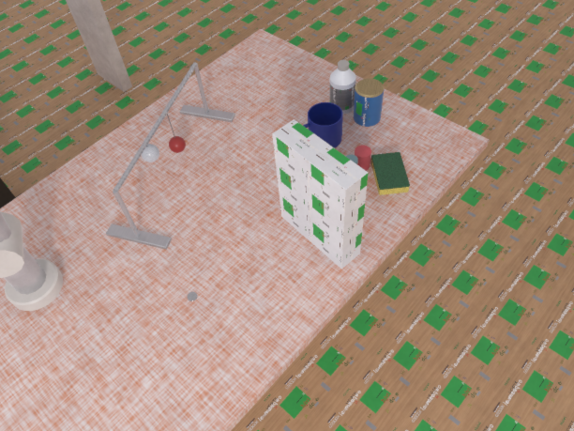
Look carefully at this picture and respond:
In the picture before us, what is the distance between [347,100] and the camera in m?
1.394

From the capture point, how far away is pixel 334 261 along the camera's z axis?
1144 millimetres

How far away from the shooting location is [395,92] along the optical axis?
8.225 ft

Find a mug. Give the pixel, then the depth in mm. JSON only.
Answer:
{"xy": [325, 117], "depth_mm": 1377}

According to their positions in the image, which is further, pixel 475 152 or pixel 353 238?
pixel 475 152

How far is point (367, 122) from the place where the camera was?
1.377 m

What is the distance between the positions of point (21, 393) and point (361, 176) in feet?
2.594

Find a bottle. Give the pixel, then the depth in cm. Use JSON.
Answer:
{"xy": [342, 86], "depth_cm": 135.4}

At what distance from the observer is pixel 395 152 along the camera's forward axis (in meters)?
1.296

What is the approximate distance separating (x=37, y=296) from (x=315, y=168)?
0.662 meters

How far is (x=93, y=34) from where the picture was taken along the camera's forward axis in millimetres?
2424

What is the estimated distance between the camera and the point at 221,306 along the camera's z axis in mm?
1100

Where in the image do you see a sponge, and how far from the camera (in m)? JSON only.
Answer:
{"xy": [389, 173], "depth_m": 1.257}

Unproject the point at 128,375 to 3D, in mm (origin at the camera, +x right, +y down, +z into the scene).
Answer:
(-317, 318, 1022)

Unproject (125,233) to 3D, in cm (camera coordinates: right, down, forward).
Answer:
(-38.4, 4.2, 121.7)

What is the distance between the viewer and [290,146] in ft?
3.240

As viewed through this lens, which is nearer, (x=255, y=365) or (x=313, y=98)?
(x=255, y=365)

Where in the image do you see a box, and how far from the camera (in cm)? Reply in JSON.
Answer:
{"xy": [320, 192], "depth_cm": 99.8}

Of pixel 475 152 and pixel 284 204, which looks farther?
pixel 475 152

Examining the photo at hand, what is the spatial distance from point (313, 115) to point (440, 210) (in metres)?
0.931

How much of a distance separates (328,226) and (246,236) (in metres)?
0.234
